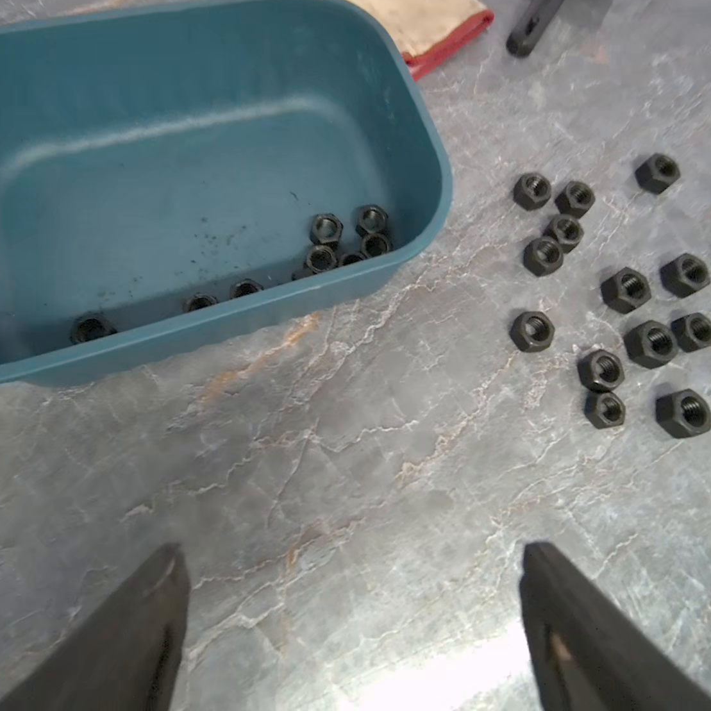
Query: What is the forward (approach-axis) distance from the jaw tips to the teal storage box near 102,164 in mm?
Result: 207 mm
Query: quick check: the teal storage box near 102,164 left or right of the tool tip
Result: left
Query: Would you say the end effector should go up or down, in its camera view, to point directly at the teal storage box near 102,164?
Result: up
